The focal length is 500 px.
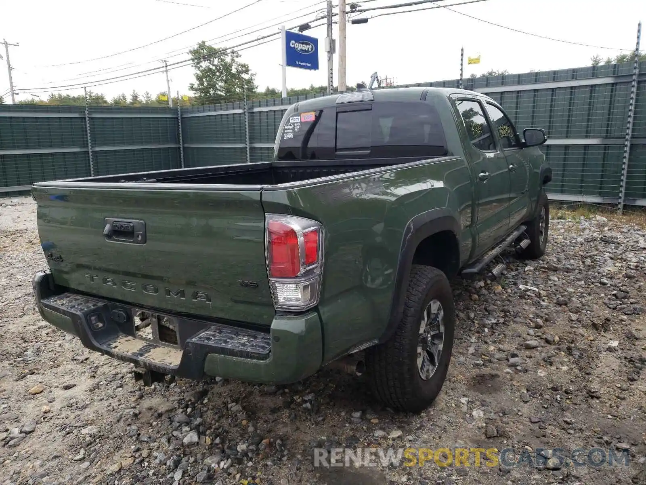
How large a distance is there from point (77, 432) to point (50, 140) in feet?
43.0

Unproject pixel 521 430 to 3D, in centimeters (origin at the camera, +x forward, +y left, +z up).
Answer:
(291, -115, -108)

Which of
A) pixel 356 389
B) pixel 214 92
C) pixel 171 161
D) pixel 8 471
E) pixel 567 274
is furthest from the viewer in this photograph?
pixel 214 92

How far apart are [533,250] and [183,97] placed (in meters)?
31.1

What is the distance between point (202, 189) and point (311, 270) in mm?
603

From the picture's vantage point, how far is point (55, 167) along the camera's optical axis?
14148 millimetres

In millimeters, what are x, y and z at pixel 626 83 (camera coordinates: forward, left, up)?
(9055, -5460, 2866)

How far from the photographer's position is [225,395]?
10.9 ft

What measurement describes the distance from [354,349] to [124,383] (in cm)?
194

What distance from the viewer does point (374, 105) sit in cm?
398

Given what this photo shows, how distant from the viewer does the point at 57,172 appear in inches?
561

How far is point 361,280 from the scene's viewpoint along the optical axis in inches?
95.7

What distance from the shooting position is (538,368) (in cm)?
364

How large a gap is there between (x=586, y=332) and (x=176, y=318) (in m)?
3.41

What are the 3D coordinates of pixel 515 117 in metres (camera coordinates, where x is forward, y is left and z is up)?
(10.23, -3.91, 2.54)

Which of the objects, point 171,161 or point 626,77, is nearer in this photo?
point 626,77

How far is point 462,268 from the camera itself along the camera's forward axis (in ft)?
13.2

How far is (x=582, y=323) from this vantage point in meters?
4.38

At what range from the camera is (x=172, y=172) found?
376cm

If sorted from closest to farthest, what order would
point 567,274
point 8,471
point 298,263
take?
point 298,263 < point 8,471 < point 567,274

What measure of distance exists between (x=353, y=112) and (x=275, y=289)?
2351mm

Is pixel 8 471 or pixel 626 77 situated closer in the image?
pixel 8 471

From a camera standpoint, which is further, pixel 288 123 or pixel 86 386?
pixel 288 123
